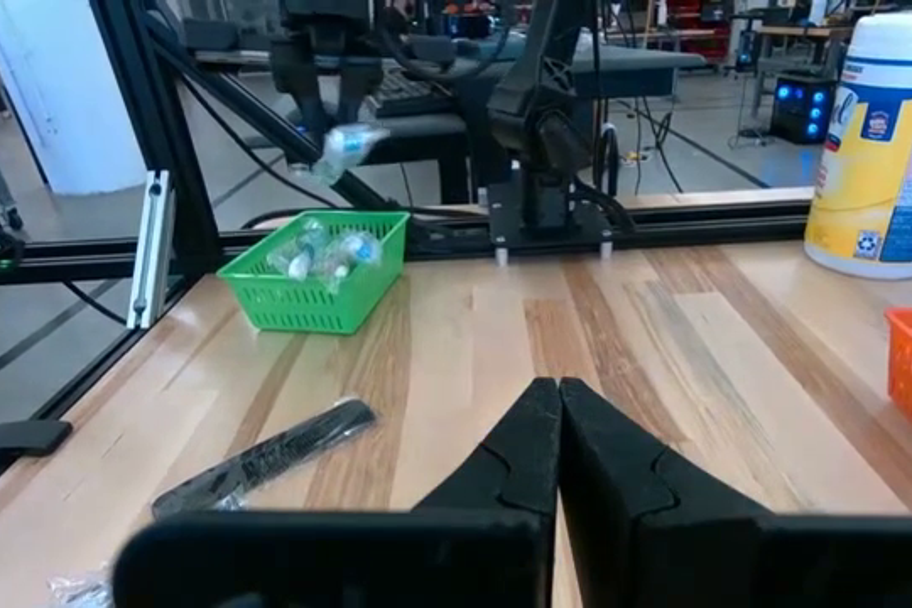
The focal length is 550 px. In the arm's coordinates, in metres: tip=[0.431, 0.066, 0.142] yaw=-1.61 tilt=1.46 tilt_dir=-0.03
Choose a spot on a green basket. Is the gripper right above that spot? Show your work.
Green basket: at (289, 304)
Spot straight below the gripper: below the picture
Error right in the picture ≈ -0.186 m
Error up in the picture ≈ 0.293 m
Picture right, in the arm's axes = (cos(yaw), sin(yaw)) = (cos(-1.61), sin(-1.61)) = (-0.039, -0.999)
Picture up, in the arm's axes = (-sin(yaw), cos(yaw)) = (0.999, -0.039)
Move = error right * picture right + error up * picture up = -0.186 * (-0.039, -0.999) + 0.293 * (0.999, -0.039) = (0.300, 0.174) m
Target = tip + move = (0.431, 0.066) + (0.300, 0.174) = (0.731, 0.240) m
Distance to move = sqrt(0.300^2 + 0.174^2) = 0.347 m
Lined up (within 0.02 m)? 0.347 >= 0.02, so no
